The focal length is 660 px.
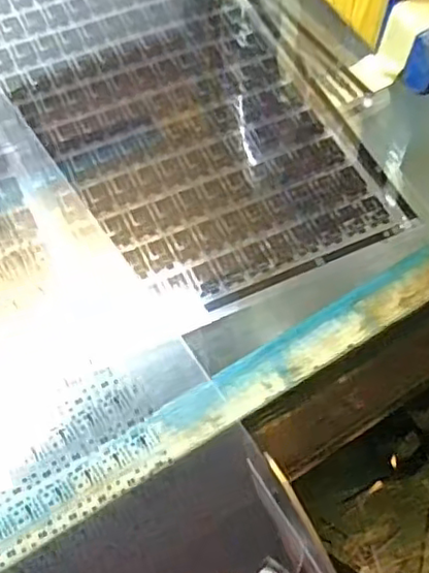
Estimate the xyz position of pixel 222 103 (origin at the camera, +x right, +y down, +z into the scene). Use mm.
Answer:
(5, -88, 358)

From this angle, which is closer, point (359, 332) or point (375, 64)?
point (359, 332)

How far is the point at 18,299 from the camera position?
0.957ft

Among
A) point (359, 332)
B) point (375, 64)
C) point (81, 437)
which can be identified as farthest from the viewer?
point (375, 64)

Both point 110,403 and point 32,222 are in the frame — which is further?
point 32,222

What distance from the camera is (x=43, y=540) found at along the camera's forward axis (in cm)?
23.1

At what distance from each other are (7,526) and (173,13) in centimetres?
29.2

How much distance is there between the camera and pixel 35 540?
230mm

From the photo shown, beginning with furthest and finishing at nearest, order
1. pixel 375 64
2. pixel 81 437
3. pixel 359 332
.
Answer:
1. pixel 375 64
2. pixel 359 332
3. pixel 81 437

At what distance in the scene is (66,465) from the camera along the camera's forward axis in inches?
9.78

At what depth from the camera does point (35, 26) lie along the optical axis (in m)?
0.39

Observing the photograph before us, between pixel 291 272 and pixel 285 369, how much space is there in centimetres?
4.6

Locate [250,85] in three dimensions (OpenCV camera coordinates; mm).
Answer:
(19, -99, 366)

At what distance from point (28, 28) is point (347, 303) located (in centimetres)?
23.1

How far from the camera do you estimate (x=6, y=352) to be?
279 millimetres

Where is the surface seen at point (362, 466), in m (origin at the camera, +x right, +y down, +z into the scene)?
(0.243, 0.295, 1.029)

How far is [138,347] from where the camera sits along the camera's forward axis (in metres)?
0.28

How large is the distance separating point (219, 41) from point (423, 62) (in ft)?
0.36

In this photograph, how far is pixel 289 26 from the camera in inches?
15.53

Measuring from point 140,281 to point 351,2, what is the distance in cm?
20.0

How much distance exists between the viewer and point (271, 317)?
29.4 cm

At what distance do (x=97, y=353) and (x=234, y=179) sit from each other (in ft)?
0.37
